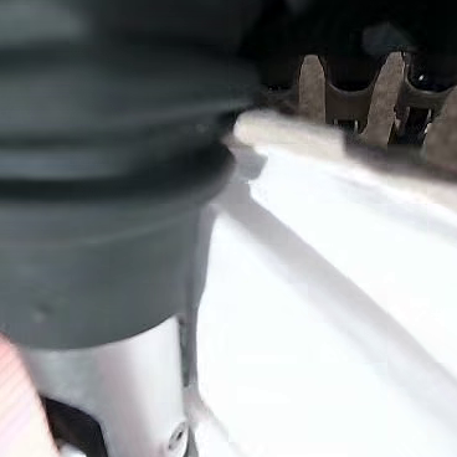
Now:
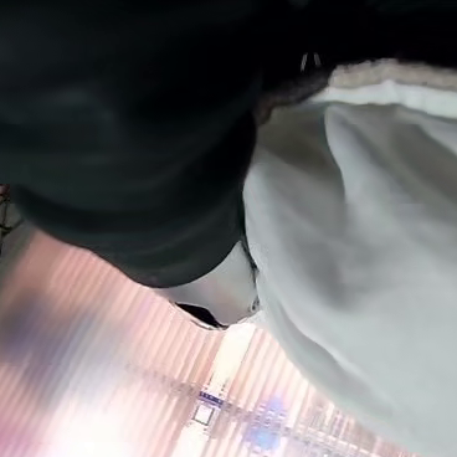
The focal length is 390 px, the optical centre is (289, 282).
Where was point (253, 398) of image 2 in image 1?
out of view
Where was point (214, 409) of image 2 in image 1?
out of view
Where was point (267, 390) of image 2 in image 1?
out of view
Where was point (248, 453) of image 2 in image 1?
out of view
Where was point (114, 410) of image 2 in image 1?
out of view
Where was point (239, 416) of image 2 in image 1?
out of view
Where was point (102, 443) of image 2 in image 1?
out of view
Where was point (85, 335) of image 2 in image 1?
out of view
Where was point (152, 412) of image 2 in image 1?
out of view
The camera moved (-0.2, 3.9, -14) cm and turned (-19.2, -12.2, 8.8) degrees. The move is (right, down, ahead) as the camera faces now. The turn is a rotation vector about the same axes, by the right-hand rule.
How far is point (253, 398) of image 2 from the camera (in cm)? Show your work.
Same point in image 1: out of view, so can't triangulate
Depth ≈ 159.1 cm
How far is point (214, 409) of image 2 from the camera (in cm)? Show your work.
Same point in image 1: out of view, so can't triangulate
Depth ≈ 159.4 cm
